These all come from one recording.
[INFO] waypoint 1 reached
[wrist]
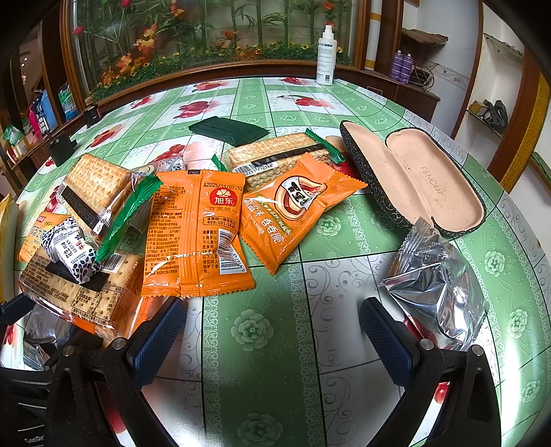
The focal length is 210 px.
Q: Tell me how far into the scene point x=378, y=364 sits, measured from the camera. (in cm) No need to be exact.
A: 9 centimeters
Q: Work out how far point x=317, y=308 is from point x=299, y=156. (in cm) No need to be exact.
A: 12 centimeters
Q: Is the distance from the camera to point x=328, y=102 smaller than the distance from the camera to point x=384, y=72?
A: Yes
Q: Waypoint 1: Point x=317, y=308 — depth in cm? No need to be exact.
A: 11 centimeters
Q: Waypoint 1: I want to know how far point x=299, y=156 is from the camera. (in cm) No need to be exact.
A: 17 centimeters
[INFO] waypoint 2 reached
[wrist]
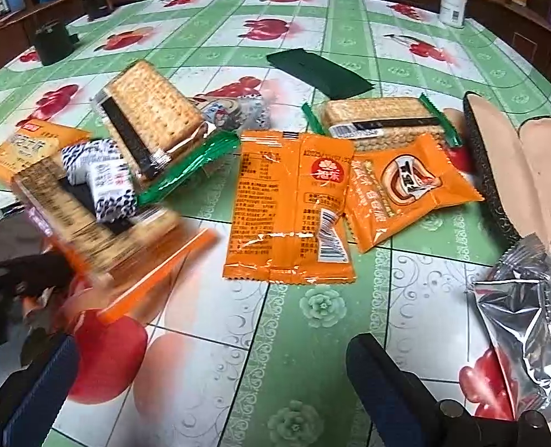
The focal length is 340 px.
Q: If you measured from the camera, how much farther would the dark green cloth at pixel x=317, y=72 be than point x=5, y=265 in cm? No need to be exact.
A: 17 centimeters
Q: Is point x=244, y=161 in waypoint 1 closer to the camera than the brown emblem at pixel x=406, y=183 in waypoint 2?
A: Yes
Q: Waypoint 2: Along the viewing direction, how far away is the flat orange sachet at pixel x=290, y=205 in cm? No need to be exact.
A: 17 centimeters
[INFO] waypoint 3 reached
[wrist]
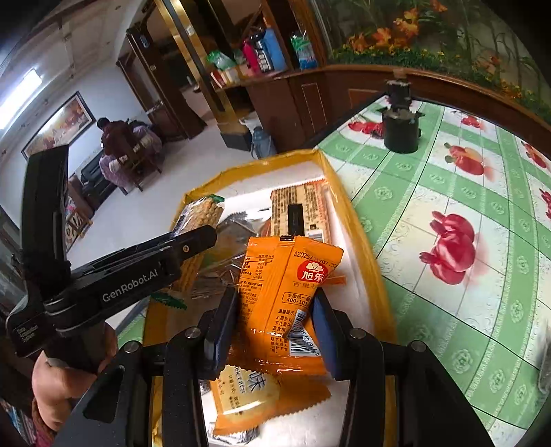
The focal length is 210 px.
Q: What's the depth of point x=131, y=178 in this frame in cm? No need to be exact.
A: 246 centimeters
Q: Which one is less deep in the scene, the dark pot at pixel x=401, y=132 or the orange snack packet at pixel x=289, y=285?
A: The orange snack packet
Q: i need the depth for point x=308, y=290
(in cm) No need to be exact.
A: 11 centimeters
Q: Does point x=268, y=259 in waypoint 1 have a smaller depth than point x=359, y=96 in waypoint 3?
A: Yes
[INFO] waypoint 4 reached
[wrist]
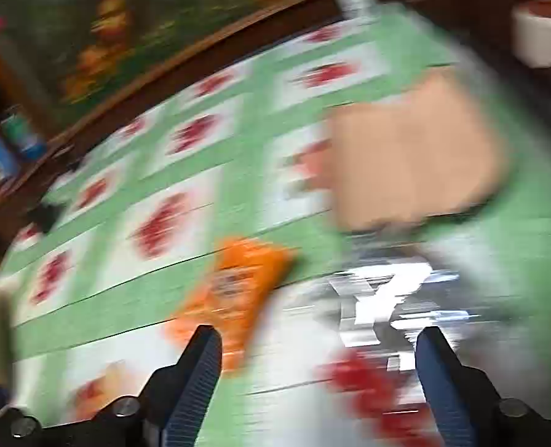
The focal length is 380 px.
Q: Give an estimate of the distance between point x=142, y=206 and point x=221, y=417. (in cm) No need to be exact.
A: 30 centimeters
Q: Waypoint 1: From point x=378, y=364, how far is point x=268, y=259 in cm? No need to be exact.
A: 9 centimeters
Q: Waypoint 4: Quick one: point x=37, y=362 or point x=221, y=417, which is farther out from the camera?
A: Point x=37, y=362
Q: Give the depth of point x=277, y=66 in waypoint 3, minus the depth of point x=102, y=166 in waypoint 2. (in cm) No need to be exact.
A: 100 centimeters
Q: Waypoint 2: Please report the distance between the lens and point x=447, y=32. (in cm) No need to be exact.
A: 42 centimeters
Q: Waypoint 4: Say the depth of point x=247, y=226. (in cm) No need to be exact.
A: 30 centimeters
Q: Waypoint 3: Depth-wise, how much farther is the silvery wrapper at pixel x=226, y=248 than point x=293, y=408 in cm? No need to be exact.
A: 10 centimeters
